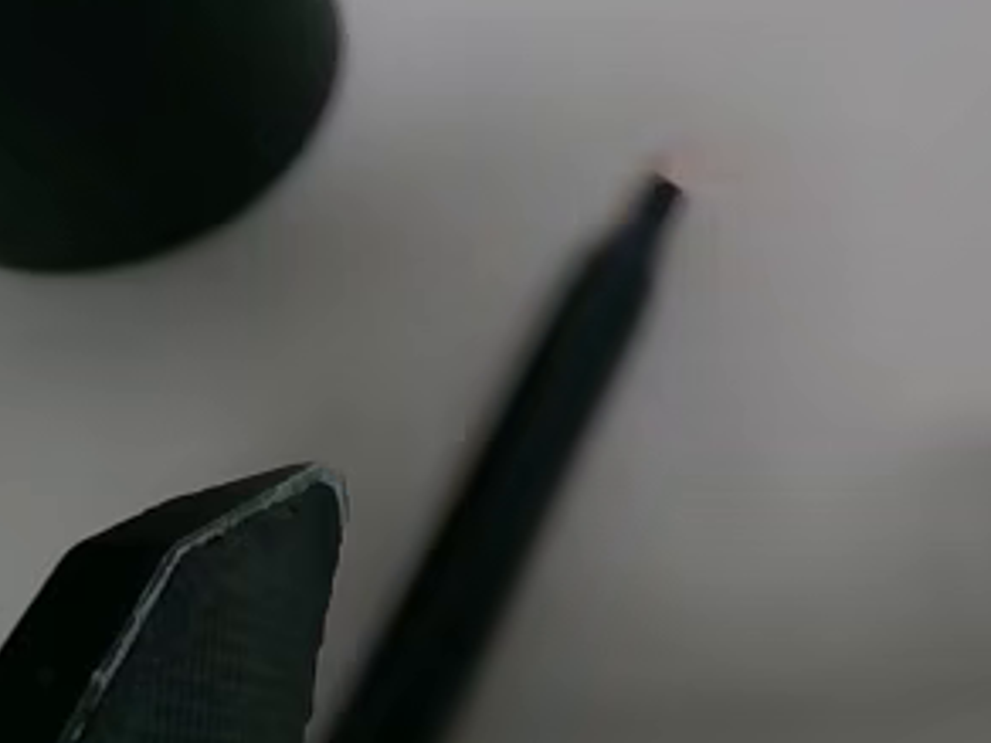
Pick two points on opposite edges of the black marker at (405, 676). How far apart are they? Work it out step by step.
True size ≈ 1.0 cm
Edges: (370, 659), (459, 702)
Size in the image = √((459 - 370)² + (702 - 659)²) = 99 px
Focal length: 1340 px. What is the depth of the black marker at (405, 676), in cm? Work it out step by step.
Distance = focal length · true size / size in the image = 1340 · 1.0 / 99 = 13.5 cm
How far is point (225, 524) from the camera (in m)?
0.08
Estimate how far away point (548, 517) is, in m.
0.14
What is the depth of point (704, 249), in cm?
15.8
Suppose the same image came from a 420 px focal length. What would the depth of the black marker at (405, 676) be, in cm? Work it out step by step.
Distance = focal length · true size / size in the image = 420 · 1.0 / 99 = 4.2 cm
